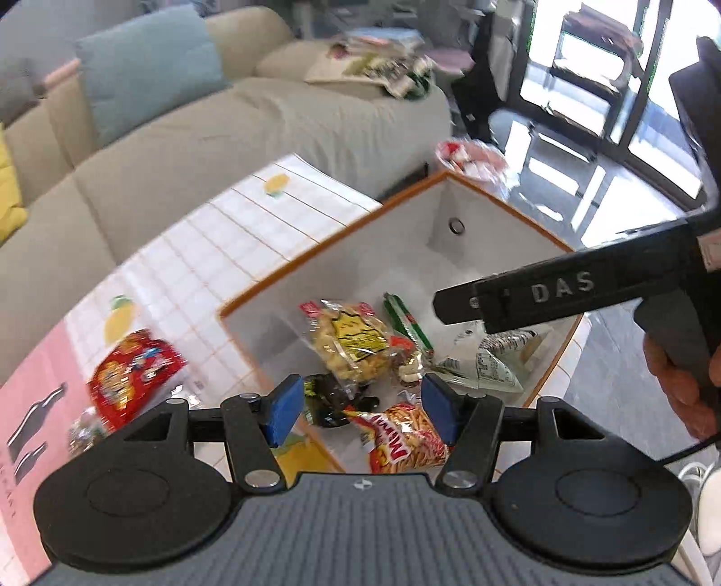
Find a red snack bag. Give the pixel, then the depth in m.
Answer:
[135,374], 0.283 m

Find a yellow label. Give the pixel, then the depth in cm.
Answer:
[352,342], 29.3 cm

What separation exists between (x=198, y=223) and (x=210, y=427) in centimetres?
46.7

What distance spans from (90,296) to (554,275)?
564mm

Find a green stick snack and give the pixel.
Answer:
(408, 322)

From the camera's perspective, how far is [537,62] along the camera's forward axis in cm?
142.3

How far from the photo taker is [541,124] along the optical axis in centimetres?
160.4

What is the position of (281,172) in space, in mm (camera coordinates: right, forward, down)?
(-142, 546, -226)

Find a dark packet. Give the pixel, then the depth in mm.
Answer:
(325,401), 269 mm

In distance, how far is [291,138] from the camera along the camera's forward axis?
0.632m

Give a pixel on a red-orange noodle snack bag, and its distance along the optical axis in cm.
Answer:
[401,441], 24.2 cm

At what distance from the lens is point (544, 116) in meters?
1.548

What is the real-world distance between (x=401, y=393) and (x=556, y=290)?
186 millimetres

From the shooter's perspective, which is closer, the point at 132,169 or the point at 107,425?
the point at 107,425

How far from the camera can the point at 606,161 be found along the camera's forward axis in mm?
1515

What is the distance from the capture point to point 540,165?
1.676 meters

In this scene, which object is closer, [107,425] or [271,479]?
[271,479]

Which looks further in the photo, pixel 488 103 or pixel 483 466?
pixel 488 103

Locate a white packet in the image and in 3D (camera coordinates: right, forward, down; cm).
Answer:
[487,365], at (10.7, 27.1, 5.4)

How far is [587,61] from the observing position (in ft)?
3.840

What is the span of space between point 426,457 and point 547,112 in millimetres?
2051

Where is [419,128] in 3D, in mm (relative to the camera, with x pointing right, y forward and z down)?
(161, 856, -493)

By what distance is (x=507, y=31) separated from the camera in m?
0.794
